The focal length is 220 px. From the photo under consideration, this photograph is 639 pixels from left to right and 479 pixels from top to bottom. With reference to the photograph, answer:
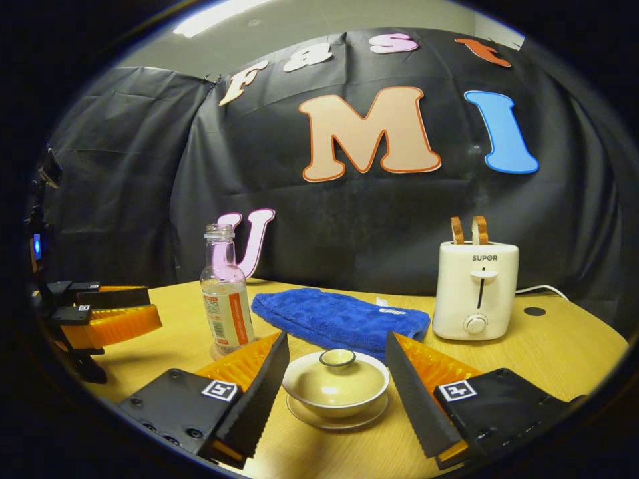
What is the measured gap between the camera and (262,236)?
71.0 cm

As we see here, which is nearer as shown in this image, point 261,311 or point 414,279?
point 261,311

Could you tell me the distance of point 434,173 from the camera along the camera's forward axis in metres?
0.46

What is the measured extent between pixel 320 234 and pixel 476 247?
458 millimetres

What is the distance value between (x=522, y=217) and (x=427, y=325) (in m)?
0.38

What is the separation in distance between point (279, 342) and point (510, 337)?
1.167ft

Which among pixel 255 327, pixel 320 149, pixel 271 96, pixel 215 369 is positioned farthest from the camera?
pixel 271 96

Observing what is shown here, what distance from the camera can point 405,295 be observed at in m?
0.54

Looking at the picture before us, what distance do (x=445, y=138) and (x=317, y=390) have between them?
62.3cm

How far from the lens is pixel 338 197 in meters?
0.60

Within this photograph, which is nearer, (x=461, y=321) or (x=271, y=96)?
(x=461, y=321)

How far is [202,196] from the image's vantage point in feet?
2.93

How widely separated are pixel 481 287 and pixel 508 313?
0.07 m

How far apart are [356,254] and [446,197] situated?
30.6cm

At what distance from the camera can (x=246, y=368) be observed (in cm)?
9.1

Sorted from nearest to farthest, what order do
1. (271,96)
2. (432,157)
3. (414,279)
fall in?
(432,157) < (414,279) < (271,96)

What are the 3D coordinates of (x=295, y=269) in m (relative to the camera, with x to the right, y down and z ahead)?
(-0.080, 0.115, 0.706)

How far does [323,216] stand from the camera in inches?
24.63

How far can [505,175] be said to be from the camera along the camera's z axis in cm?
35.8

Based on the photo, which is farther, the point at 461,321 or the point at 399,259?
the point at 399,259

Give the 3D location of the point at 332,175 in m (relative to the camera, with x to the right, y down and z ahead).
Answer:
(0.034, -0.210, 0.587)

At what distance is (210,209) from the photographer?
875 millimetres

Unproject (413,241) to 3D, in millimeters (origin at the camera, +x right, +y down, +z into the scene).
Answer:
(243, 6, 518)
